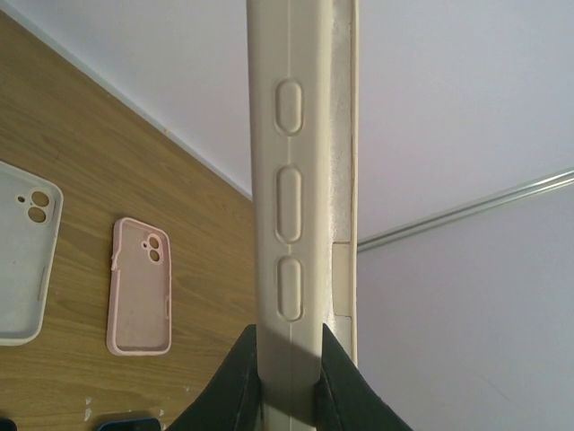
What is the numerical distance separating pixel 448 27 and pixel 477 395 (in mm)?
727

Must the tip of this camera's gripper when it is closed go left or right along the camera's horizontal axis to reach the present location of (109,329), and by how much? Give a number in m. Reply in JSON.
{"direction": "left", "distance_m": 0.175}

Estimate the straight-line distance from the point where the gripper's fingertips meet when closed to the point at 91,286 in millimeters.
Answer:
321

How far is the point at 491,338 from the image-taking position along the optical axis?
781 mm

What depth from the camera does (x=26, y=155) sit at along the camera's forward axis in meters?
0.335

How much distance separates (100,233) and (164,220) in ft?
0.342

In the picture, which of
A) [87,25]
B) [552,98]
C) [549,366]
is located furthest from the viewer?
[549,366]

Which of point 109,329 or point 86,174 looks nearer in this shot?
point 109,329

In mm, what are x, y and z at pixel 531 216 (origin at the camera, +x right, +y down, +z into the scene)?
(591, -6, 838)

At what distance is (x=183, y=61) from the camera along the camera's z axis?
475 millimetres

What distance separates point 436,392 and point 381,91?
669 mm

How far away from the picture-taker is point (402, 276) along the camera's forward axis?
0.935 metres

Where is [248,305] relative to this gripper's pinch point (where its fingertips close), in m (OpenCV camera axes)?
(-0.062, 0.109, 0.489)

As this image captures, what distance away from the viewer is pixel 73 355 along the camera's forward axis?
31.1 cm

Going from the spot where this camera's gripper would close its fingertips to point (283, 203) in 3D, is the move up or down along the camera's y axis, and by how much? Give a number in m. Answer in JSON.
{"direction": "up", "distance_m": 0.037}

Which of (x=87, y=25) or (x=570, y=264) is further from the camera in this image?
(x=570, y=264)

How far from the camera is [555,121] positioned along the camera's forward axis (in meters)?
0.670

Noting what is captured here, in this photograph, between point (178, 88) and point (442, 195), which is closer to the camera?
point (178, 88)

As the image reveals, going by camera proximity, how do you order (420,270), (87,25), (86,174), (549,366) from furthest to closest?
(420,270)
(549,366)
(87,25)
(86,174)

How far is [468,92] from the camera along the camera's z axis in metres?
0.578

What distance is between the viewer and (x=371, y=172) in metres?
0.741

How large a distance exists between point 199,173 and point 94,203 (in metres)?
0.223

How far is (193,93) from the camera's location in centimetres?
52.1

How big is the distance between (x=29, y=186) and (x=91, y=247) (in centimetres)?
8.1

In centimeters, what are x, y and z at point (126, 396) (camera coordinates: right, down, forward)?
(-15.5, 17.3, 34.1)

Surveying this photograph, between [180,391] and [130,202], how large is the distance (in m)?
0.231

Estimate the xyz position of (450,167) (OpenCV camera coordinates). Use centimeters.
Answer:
(35.6, -11.2, 75.7)
